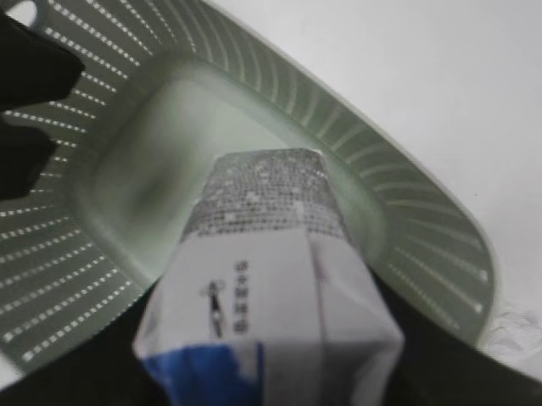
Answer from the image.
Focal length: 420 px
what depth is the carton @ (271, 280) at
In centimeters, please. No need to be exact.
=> Around 7 cm.
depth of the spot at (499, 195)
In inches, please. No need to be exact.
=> Around 11 in.
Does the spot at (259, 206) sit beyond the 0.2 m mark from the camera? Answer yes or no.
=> No.
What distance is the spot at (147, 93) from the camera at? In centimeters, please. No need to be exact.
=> Around 29 cm.
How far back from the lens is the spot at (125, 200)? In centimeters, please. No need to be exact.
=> Around 30 cm.
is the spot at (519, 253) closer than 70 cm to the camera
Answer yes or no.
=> Yes.
